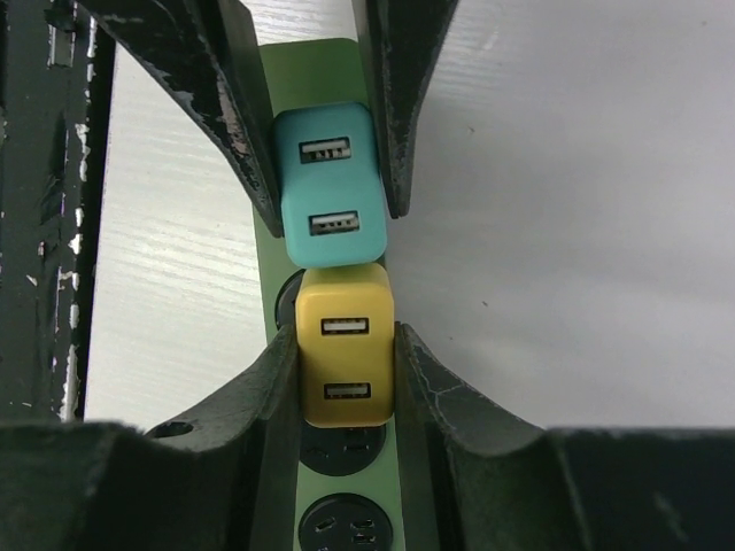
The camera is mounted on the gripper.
camera to point (x=492, y=91) distance pls
Answer:
19.5 centimeters
I want the depth gap: how far behind point (x=396, y=144) is point (x=114, y=198)?
Answer:
10.3 centimeters
I need to know if point (x=21, y=115) is closer than 10 centimeters to the camera.
Answer:
no
I'm trying to tell which is farther from the camera, point (x=60, y=412) or point (x=409, y=163).
Answer:
point (x=60, y=412)
Please tell me the depth of point (x=193, y=233) as seen from the camera.
Answer:
21.5 centimeters
I want to know how far point (x=193, y=233) is from point (x=492, y=91).
Answer:
13.7 centimeters
Point (x=409, y=163) to point (x=21, y=115), how far?
Answer:
19.1 centimeters
